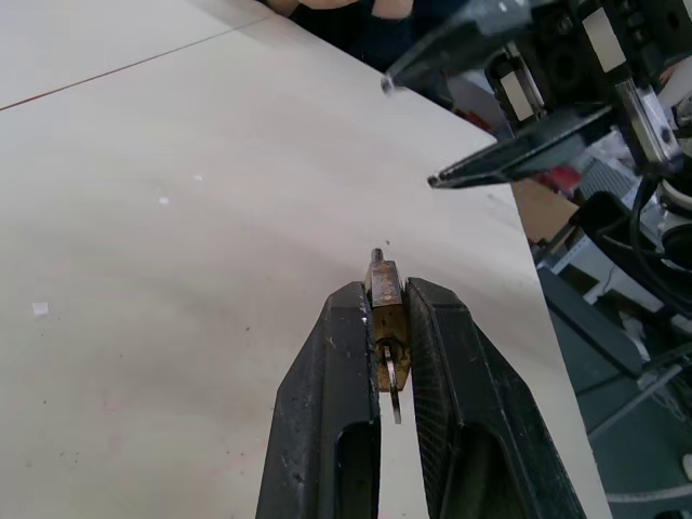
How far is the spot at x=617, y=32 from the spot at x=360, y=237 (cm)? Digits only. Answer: 17.9
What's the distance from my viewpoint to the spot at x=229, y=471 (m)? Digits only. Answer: 0.145
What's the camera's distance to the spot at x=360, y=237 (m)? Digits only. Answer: 0.290
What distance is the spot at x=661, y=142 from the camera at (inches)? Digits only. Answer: 5.3
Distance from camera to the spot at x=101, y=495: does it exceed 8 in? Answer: no
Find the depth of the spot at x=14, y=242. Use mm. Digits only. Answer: 168
